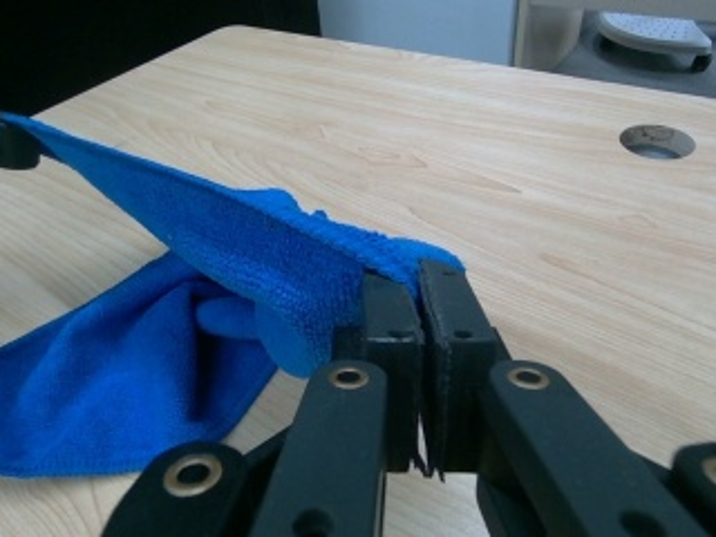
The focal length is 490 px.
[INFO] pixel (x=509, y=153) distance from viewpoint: 0.362 metres
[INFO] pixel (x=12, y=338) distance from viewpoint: 0.283 metres
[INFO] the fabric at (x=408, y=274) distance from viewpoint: 0.109 metres
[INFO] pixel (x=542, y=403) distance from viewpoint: 0.063 metres
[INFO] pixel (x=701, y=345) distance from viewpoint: 0.227 metres
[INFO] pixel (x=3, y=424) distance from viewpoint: 0.227 metres
